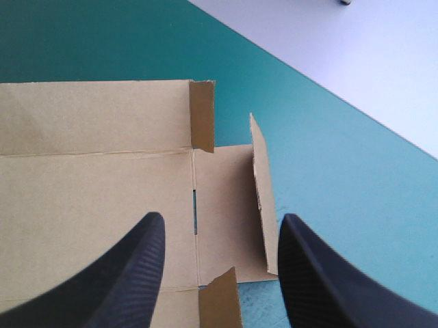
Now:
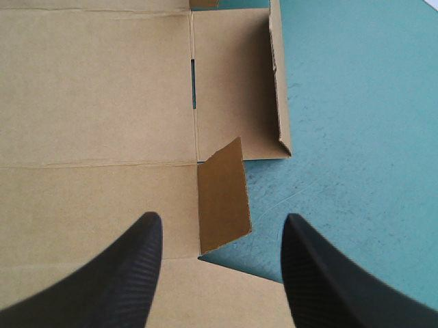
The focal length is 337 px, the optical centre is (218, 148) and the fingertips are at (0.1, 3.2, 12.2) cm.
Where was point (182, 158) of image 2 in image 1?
[185, 283]
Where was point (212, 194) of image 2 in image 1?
[212, 321]
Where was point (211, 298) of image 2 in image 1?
out of view
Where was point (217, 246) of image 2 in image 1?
out of view
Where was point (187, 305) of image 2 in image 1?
out of view
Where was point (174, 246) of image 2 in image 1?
out of view
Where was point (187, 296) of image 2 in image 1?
out of view
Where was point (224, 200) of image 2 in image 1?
[222, 325]
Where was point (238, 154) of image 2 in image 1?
[233, 283]
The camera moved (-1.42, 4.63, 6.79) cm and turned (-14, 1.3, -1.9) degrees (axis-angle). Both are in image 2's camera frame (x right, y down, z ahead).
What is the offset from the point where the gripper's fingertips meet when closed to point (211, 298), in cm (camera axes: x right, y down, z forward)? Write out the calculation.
Match in image 1: out of view, so can't triangulate
Estimated depth ≈ 33.7 cm
Right of the camera = (x - centre x) * depth / focal length = (211 - 218) * 33.7 / 337 = -0.7 cm
Down from the camera = (y - centre y) * depth / focal length = (298 - 148) * 33.7 / 337 = 15.0 cm
Offset = (right, down, depth) - fingertips = (-0.7, 15.0, 33.7) - (0.1, 3.2, 12.2) = (-0.8, 11.8, 21.5) cm
Would the fingertips close on that exact spot? no
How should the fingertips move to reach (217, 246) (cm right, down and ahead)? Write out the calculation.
Match in image 1: out of view, so can't triangulate
Estimated depth ≈ 30.6 cm
Right of the camera = (x - centre x) * depth / focal length = (217 - 218) * 30.6 / 337 = -0.1 cm
Down from the camera = (y - centre y) * depth / focal length = (246 - 148) * 30.6 / 337 = 8.9 cm
Offset = (right, down, depth) - fingertips = (-0.1, 8.9, 30.6) - (0.1, 3.2, 12.2) = (-0.2, 5.7, 18.4) cm
Would the fingertips close on that exact spot? no
